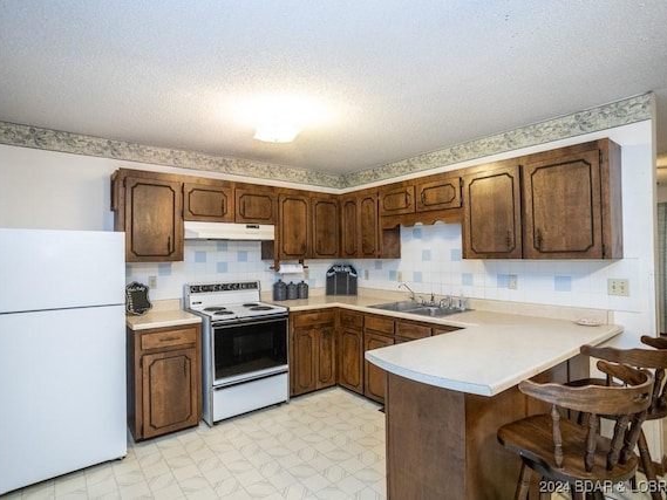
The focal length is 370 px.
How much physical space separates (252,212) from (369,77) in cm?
190

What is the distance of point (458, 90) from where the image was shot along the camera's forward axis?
228cm

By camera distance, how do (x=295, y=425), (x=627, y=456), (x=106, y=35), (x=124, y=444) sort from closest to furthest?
(x=627, y=456) < (x=106, y=35) < (x=124, y=444) < (x=295, y=425)

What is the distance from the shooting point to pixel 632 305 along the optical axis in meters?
2.46

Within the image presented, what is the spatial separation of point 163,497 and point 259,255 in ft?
7.56

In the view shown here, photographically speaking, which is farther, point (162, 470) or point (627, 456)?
point (162, 470)

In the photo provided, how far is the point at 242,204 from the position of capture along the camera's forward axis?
3.52 m

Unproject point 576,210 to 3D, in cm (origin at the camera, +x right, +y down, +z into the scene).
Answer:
(157, -26, 243)

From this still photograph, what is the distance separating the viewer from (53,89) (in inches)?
86.0

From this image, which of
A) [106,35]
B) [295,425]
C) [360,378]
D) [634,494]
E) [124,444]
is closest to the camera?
[106,35]

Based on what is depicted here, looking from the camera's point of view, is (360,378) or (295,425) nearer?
(295,425)

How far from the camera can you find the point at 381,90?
2.25m

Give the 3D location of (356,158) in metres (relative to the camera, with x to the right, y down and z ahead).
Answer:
(0.24, -0.95, 3.85)

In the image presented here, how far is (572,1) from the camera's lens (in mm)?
1498

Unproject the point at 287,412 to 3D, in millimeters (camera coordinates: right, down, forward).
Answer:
(-399, 1416, 3226)

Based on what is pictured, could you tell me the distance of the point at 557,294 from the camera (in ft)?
9.24

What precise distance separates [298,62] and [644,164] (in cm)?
225

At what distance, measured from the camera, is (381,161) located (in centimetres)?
397

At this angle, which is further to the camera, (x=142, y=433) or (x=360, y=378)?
(x=360, y=378)

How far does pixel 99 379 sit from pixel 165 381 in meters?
0.49

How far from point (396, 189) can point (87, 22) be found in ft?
8.78

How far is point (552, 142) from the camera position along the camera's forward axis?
9.26ft

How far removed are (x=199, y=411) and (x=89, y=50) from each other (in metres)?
2.56
